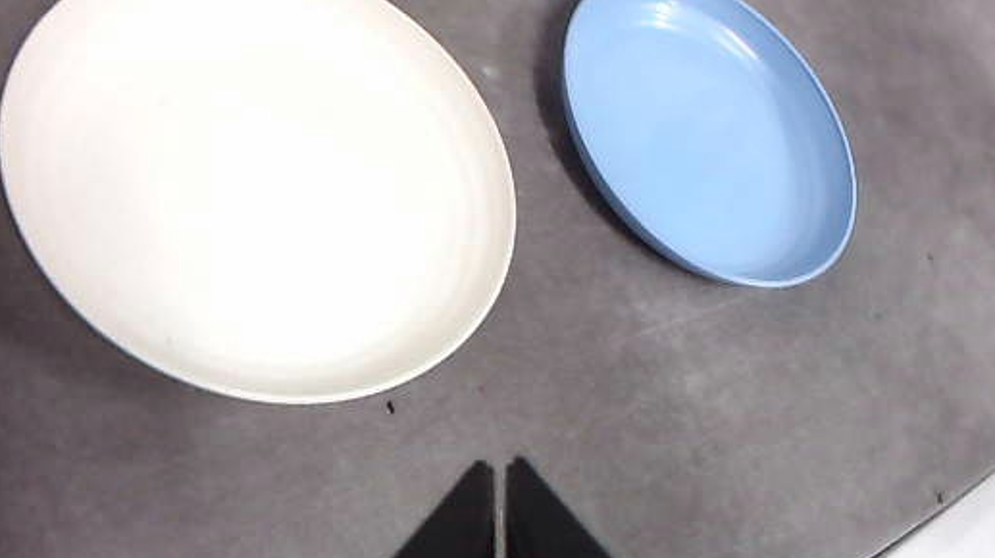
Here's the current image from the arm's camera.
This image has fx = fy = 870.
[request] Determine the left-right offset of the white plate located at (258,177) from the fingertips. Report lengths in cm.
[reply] left 10.1 cm
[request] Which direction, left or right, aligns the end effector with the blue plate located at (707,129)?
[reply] right
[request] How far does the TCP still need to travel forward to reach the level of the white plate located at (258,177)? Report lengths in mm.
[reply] about 248 mm
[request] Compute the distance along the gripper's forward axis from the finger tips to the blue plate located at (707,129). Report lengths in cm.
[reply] about 40.3 cm
